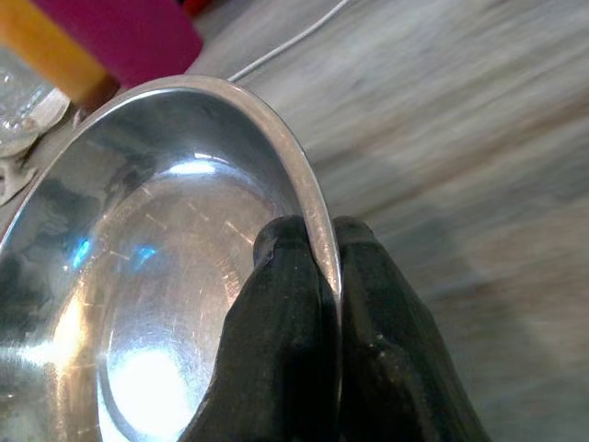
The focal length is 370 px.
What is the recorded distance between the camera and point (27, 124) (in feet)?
1.578

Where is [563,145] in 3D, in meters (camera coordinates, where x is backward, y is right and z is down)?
(-0.102, 0.074, -0.019)

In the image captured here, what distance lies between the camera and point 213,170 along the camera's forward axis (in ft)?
0.495

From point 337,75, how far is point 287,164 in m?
0.112

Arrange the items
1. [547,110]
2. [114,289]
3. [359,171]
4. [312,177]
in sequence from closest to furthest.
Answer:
[312,177] < [547,110] < [359,171] < [114,289]

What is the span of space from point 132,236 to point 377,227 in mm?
110

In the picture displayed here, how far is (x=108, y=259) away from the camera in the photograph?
0.555 feet

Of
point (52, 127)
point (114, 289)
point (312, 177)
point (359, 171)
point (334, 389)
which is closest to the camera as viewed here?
point (334, 389)

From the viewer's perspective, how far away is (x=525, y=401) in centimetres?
7.6

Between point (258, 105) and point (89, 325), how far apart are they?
12.6 cm

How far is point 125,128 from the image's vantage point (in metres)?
0.147

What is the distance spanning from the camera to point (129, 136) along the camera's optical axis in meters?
0.151

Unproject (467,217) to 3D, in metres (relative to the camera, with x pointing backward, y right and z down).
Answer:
(-0.105, 0.049, 0.001)

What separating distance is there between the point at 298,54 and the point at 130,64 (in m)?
0.162

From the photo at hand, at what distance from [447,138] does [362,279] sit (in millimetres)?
79

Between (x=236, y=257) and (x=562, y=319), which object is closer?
(x=562, y=319)

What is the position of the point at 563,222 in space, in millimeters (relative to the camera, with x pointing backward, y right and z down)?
(-92, 66, 2)

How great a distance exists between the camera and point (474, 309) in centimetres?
9.0

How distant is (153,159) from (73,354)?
90mm

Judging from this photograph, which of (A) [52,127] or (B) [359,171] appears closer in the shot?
(B) [359,171]

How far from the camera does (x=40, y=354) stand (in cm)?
15.9

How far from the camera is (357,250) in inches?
2.99

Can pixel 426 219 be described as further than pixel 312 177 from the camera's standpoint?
Yes
